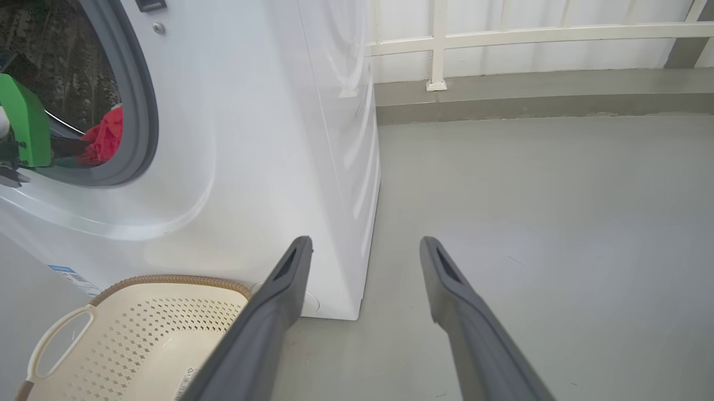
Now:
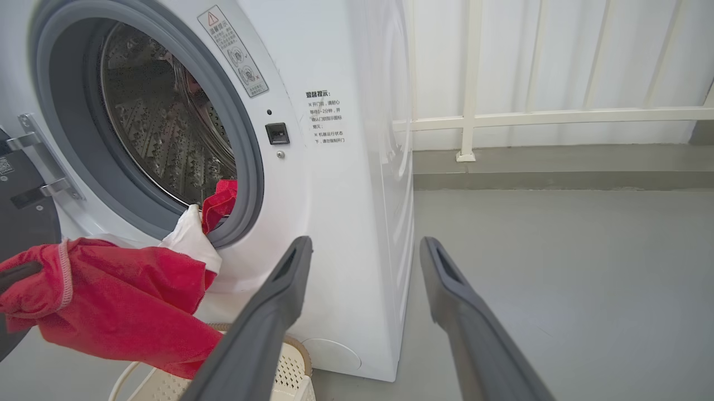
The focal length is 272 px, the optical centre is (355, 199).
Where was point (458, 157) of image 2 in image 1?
[428, 86]
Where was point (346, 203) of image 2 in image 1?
[259, 96]
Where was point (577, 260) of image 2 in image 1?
[548, 187]
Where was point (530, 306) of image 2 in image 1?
[500, 235]
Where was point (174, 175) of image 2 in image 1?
[73, 106]
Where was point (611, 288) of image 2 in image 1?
[582, 212]
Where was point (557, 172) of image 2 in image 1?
[531, 98]
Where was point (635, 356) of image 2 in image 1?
[605, 277]
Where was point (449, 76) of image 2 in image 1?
out of view
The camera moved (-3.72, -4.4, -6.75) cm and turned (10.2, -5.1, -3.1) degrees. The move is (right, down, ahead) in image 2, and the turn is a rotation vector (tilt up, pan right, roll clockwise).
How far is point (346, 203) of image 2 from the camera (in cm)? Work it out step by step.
In image 1: (259, 96)
Lens distortion: small
Without the rotation = (259, 96) rotated by (-10.2, 5.1, 3.1) degrees = (293, 146)
Shift in y = 146 − 203 = -57 px
Pixels from centre = 146 − 199 = -53 px
Depth = (focal length × move down − pixels from centre × move ahead) / shift = (272 × (-4.4) − (-53) × (-6.75)) / (-57) = (-1196.8 − 357.75) / (-57) = -1554.55 / (-57) = 27.3 cm
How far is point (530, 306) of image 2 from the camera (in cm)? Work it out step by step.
In image 1: (500, 235)
Lens distortion: small
Without the rotation = (500, 235) rotated by (-10.2, 5.1, 3.1) degrees = (537, 299)
Shift in x = 537 − 530 = 7 px, too small to triangulate
Depth ≈ 54.2 cm
